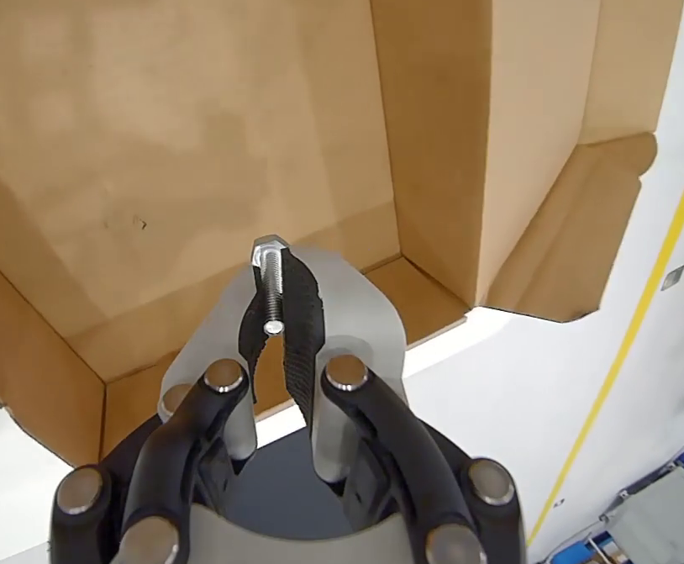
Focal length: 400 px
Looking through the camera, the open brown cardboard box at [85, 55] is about 143 mm away.
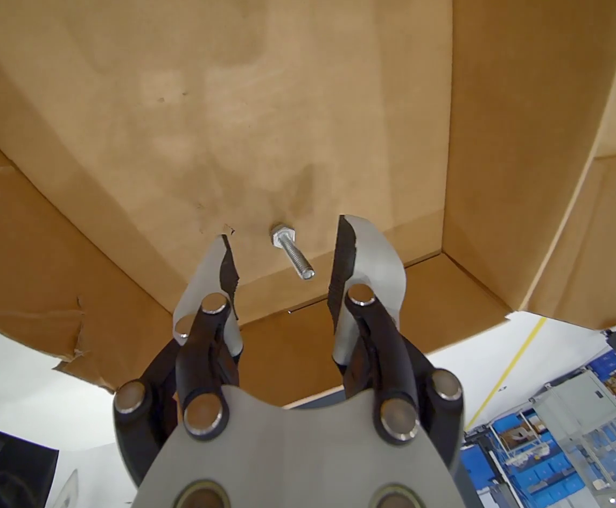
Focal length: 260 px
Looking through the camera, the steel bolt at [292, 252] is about 141 mm away.
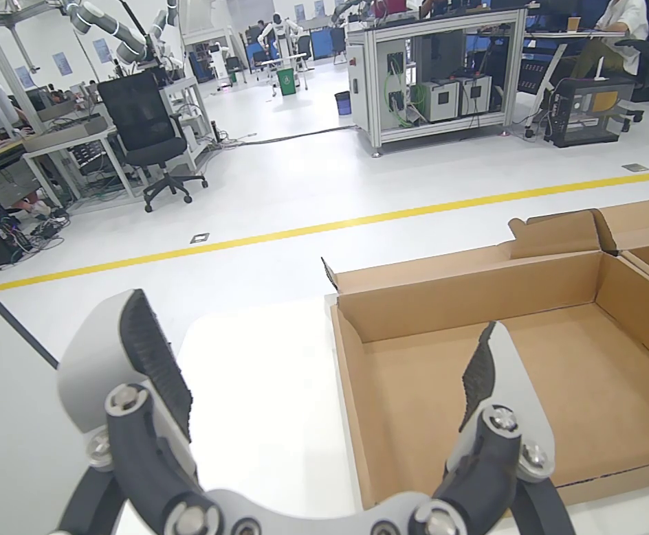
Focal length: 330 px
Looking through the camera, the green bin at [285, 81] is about 6230 mm away.
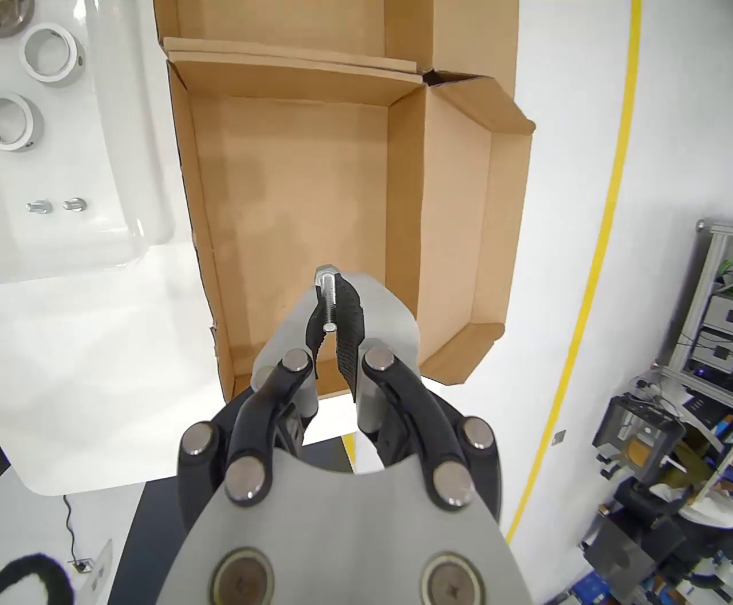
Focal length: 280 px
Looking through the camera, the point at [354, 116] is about 297 mm away.
